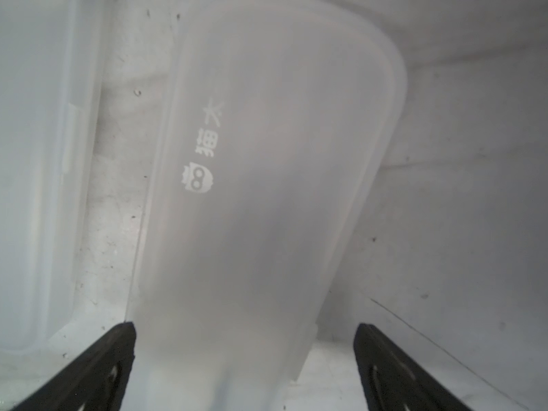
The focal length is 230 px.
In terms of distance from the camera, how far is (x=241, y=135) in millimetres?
90

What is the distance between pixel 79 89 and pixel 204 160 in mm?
59

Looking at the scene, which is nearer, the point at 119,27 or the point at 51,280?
the point at 119,27

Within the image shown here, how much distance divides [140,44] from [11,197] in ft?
0.303

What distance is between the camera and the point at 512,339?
10.7 centimetres

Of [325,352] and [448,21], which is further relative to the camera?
[325,352]

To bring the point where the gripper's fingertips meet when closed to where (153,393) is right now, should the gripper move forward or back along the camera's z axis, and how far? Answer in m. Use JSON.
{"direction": "forward", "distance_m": 0.023}

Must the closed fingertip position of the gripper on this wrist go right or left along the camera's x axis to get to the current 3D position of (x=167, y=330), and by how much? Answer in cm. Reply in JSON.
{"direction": "left", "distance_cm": 4.2}

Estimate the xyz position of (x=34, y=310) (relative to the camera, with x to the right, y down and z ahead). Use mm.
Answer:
(-123, 50, 104)

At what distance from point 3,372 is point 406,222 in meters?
0.233

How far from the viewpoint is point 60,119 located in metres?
0.088

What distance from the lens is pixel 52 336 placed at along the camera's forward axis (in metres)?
0.114

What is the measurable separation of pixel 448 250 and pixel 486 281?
19mm

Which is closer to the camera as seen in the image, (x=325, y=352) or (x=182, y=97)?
(x=182, y=97)

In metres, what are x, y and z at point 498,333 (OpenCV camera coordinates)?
(0.091, 0.049, 0.106)

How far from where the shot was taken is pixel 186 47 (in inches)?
3.31

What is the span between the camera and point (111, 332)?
0.079 meters

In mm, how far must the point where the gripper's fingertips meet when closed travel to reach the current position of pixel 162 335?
49

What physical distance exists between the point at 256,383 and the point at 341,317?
2.11 inches

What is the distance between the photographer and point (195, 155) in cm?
9.1

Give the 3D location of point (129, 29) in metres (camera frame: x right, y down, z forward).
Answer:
(-0.056, -0.063, 0.083)

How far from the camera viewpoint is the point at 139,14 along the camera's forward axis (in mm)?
82

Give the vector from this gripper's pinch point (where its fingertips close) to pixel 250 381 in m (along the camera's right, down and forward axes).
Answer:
(-0.001, 0.031, 0.020)

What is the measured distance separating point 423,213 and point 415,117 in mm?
34

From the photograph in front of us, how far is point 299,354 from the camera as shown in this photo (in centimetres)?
11.1
